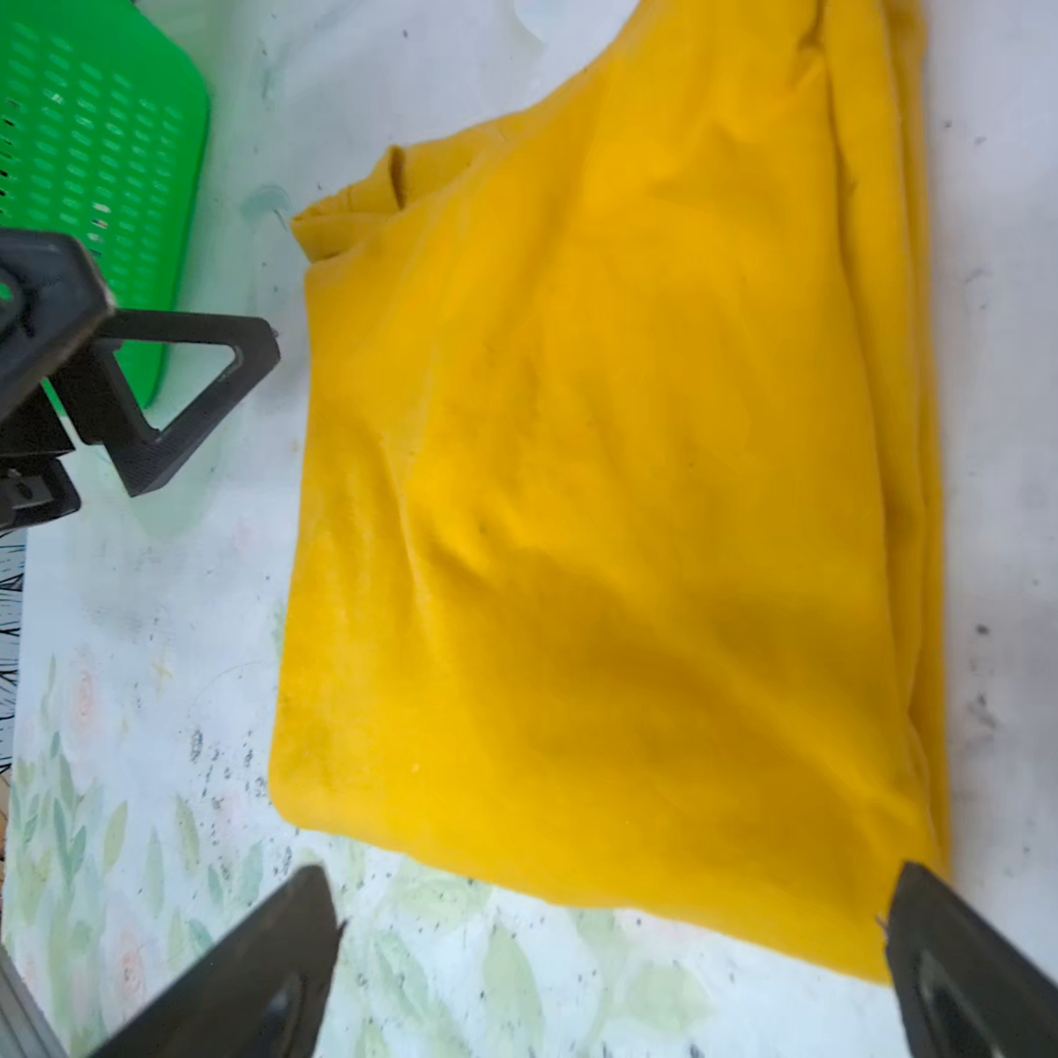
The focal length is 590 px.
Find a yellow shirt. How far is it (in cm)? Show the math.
Pixel: (612, 681)
Edges: (609, 48), (609, 905)
Apparent size = 905 - 48 = 857 px
True size ≈ 20.3 cm
Depth = focal length · true size / apparent size = 590 · 20.3 / 857 = 14.0 cm
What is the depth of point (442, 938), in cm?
20.7
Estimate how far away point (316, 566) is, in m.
0.201
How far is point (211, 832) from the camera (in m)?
0.307
